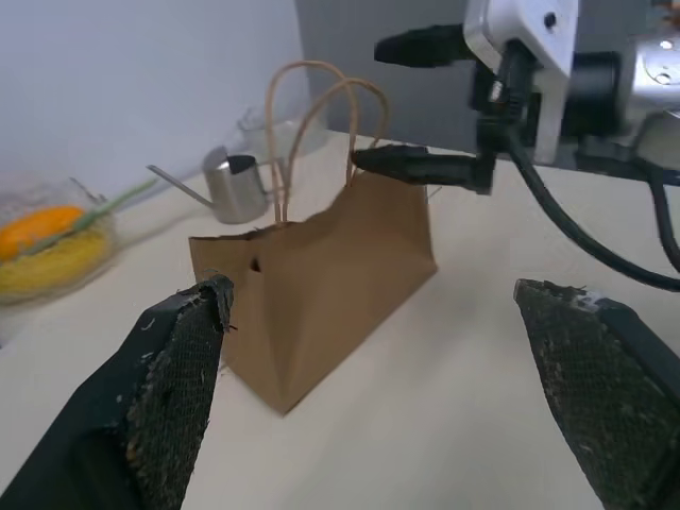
Measured from the camera, the spot at x=643, y=64 is 20 centimetres away.
How much farther the spot at x=383, y=162 is than the spot at x=482, y=50 from the camera: 6 centimetres.
The camera is separated from the spot at x=396, y=404 by 30 centimetres.
From the lens, the spot at x=320, y=261 is about 28 centimetres away.
Of the two, the spot at x=445, y=324 and the spot at x=540, y=153, the farther is the spot at x=445, y=324.
The actual distance between the spot at x=320, y=261 and the spot at x=445, y=324 is close to 14 centimetres.
The Euclidean distance from the spot at x=383, y=162 to the spot at x=540, y=153 measures 8 centimetres.
distance from the spot at x=643, y=64 to the spot at x=482, y=50 is roughly 8 centimetres
